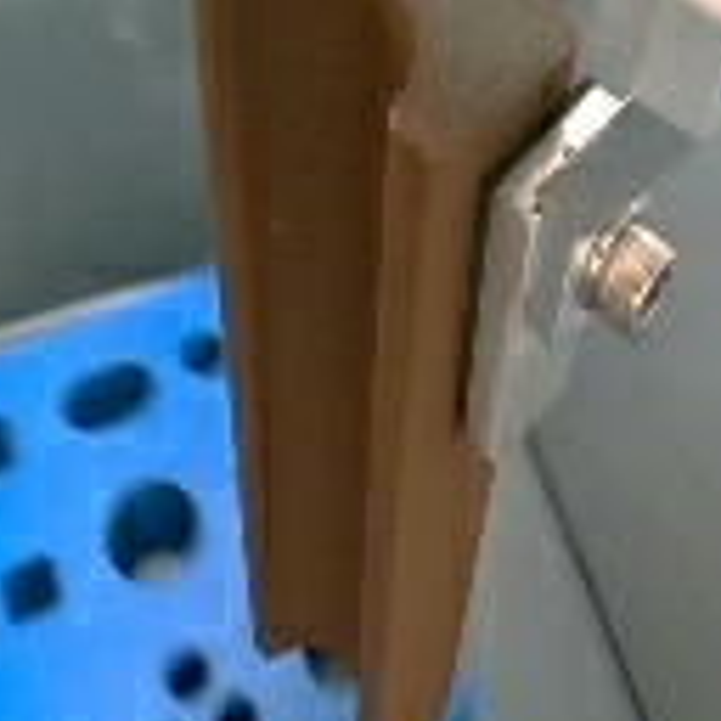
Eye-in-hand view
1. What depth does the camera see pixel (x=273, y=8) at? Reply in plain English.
Pixel (x=273, y=8) sits about 12.9 cm away.
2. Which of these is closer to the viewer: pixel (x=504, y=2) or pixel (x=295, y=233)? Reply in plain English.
Pixel (x=504, y=2) is nearer the lens.
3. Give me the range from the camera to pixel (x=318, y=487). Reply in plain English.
About 18.2 cm.
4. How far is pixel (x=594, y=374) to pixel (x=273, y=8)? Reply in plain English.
Best guess: 36.6 cm.
